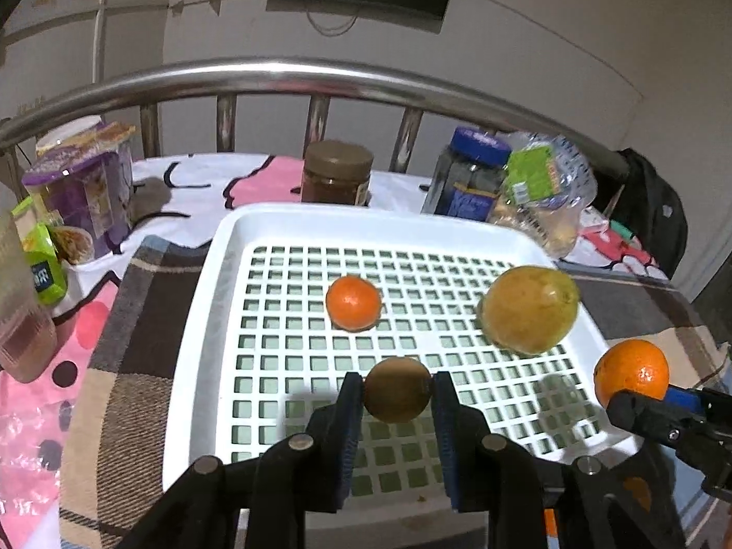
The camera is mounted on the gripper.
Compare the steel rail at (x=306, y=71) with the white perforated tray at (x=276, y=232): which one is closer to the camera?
That's the white perforated tray.
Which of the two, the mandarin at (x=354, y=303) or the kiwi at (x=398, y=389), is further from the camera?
The more distant is the mandarin.
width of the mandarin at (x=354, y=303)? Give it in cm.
It measures about 3.7 cm.
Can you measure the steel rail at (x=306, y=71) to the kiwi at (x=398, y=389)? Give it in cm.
My estimate is 43.8 cm.
